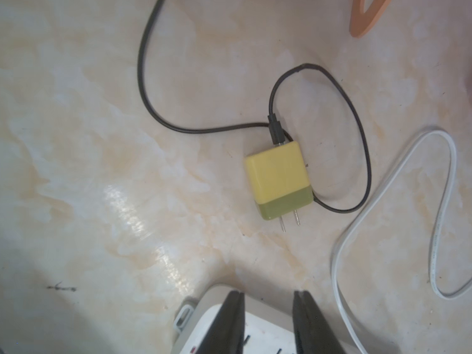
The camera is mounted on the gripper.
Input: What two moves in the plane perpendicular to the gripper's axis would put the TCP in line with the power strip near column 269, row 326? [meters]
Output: right: 0.009 meters / down: 0.099 meters
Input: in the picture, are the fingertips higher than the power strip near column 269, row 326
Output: yes
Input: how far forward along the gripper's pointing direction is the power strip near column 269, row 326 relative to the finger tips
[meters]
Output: 0.039 meters
